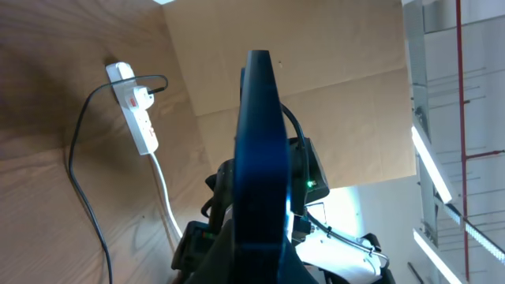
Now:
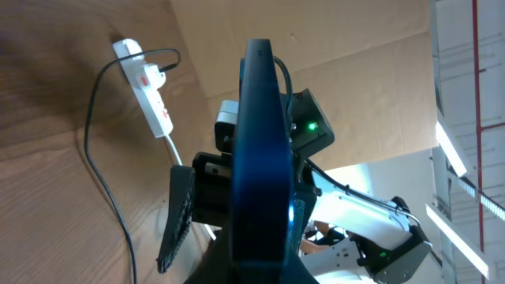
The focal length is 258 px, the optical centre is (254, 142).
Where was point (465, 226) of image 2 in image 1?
[451, 253]
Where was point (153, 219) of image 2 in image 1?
[131, 234]
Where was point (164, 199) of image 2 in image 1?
[144, 215]
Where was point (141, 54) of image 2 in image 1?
[132, 79]
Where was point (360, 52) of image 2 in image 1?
[343, 82]
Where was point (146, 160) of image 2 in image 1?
[129, 176]
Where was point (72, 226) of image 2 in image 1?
[49, 238]
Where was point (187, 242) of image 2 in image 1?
[163, 258]
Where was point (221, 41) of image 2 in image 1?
[213, 64]
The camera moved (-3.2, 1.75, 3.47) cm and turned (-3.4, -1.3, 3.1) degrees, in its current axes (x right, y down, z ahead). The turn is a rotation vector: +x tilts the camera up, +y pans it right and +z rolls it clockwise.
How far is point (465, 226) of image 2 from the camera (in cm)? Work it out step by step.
Same point in image 1: (451, 253)
Lens distortion: small
With the camera's turn undone = (451, 253) rotated by (3.4, 1.3, -3.1) degrees = (461, 226)
Disparity in x = 461 - 465 = -4 px, too small to triangulate
Estimated depth ≈ 347.0 cm
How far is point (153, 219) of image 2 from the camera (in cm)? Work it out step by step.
Same point in image 1: (131, 234)
Lens distortion: small
With the camera's turn undone = (131, 234) rotated by (3.4, 1.3, -3.1) degrees = (145, 222)
Disparity in x = 145 - 153 = -8 px, too small to triangulate
Estimated depth ≈ 47.9 cm
